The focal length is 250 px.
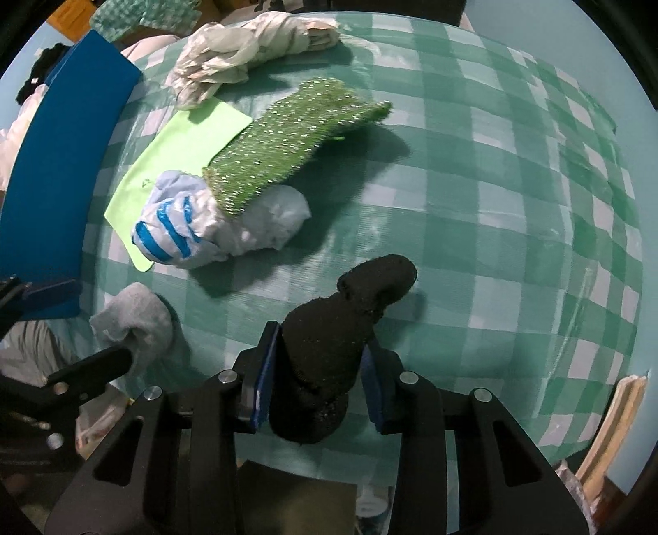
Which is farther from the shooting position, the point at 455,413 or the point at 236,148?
the point at 236,148

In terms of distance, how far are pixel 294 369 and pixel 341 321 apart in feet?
0.094

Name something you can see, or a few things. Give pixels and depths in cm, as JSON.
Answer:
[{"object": "tabletop", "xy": [494, 206], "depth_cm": 12.5}, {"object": "black sock", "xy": [329, 350], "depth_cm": 9.7}, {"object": "glittery green cloth", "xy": [288, 140], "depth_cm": 11.0}, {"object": "blue-striped bag", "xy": [177, 231], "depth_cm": 10.8}]

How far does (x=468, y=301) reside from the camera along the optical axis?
0.409ft

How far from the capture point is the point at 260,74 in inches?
6.20

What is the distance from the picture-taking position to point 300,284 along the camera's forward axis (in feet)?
0.463

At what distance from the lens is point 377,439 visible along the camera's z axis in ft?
0.413

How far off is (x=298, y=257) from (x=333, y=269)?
0.068ft

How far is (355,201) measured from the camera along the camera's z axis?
0.139 meters

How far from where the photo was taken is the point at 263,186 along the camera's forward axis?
0.106 meters

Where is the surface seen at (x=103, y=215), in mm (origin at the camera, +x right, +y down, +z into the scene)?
(-209, -50, 177)

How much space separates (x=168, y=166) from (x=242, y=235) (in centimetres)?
11.0

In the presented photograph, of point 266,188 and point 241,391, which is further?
point 266,188

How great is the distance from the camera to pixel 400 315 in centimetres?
13.1

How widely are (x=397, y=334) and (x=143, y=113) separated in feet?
0.987

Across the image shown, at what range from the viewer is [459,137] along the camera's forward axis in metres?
0.130

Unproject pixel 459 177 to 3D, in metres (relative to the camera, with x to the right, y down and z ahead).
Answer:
(0.085, -0.054, 0.130)
